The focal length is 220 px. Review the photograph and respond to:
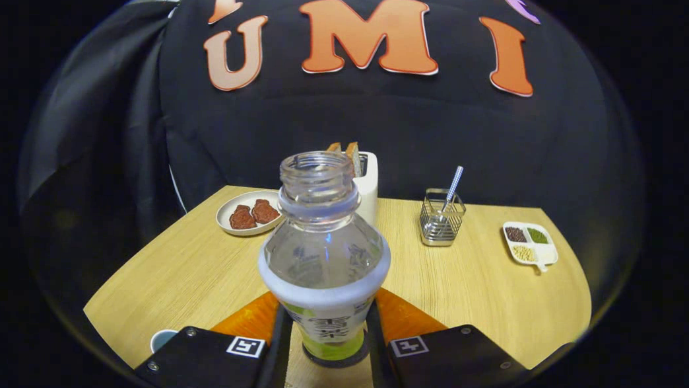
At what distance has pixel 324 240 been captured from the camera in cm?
8.4

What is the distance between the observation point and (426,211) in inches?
17.46

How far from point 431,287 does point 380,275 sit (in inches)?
11.74

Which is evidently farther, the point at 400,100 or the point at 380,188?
the point at 380,188

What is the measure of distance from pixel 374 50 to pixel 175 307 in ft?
2.489

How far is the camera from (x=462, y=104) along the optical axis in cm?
42.4

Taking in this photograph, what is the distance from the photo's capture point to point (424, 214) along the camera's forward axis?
460 millimetres

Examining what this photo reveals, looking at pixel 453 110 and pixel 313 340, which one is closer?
pixel 313 340

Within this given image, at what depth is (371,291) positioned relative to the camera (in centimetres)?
8.4

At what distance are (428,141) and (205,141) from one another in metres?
0.767

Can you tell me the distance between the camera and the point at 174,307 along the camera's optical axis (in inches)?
9.86

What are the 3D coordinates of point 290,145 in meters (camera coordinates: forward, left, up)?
(0.608, 0.157, 0.166)

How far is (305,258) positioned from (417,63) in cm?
53.0

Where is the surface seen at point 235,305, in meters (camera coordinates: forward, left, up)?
(0.283, 0.180, -0.213)

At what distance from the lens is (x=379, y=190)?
611mm

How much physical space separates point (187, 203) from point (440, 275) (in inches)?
42.72

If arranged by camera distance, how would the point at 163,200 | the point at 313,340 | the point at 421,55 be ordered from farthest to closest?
1. the point at 163,200
2. the point at 421,55
3. the point at 313,340

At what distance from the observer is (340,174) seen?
3.07 inches

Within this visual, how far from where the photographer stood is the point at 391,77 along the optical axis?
1.437 ft

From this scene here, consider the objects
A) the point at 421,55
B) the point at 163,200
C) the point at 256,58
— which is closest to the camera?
the point at 421,55

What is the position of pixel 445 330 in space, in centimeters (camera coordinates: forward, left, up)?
(7.0, -4.6, -6.9)

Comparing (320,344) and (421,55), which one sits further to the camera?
(421,55)

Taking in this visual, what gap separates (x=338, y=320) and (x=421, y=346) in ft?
0.143
